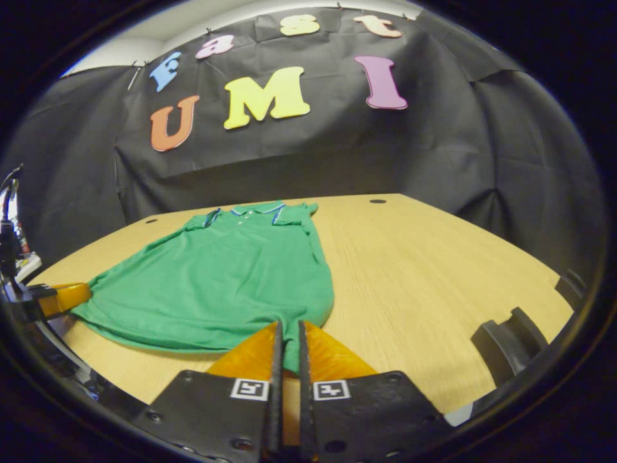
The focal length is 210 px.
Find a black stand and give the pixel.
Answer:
(509, 344)

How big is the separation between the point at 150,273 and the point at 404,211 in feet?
1.999

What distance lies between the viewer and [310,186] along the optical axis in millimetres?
761

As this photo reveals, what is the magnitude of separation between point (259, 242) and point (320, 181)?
0.456 m

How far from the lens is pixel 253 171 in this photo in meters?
0.744

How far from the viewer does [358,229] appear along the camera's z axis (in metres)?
0.410

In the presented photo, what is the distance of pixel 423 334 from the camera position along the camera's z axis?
14.1cm

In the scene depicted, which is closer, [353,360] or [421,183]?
[353,360]

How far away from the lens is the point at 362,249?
0.317 m

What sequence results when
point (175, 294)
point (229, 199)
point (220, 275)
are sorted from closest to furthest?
point (175, 294), point (220, 275), point (229, 199)

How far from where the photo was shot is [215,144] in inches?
28.20

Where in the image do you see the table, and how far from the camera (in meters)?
(428, 270), 0.239 meters

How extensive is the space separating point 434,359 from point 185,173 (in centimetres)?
100.0

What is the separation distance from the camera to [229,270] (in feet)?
0.935

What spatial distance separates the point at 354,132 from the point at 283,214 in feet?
1.437

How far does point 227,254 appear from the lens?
338mm

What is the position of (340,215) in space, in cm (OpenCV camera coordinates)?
(8.2, -4.8, 52.2)

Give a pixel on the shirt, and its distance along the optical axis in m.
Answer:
(222, 283), 0.253 m

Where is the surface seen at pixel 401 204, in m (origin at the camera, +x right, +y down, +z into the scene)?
(0.292, -0.096, 0.593)

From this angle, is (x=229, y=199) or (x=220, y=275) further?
(x=229, y=199)
